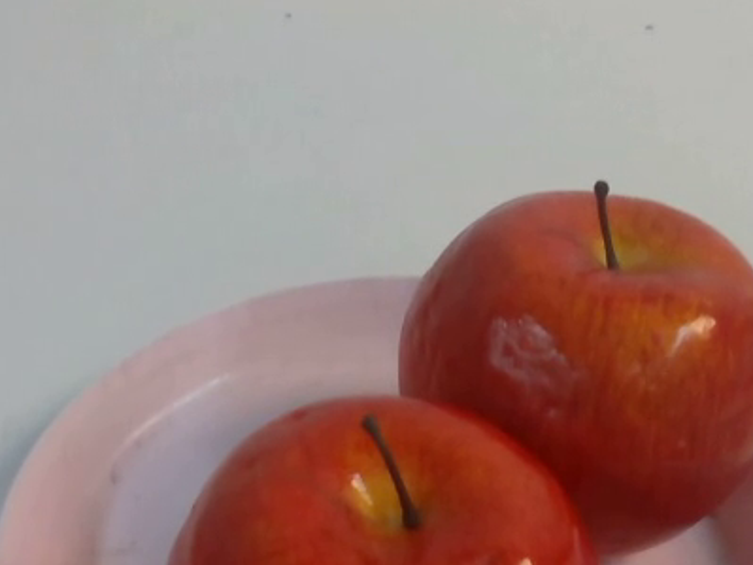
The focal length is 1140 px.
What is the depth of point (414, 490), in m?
0.198
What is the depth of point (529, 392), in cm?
22.8
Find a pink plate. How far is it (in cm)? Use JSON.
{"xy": [110, 479], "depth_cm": 30.7}
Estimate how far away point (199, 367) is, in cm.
32.9
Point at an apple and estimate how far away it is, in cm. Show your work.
Position in the image: (597, 325)
Endpoints: (463, 233), (748, 464)
Size in the image = sqrt((748 - 463)^2 + (464 - 233)^2) = 367 px
Real size: about 7.6 cm
Depth = focal length * real size / size in the image = 1140 * 7.6 / 367 = 23.6 cm
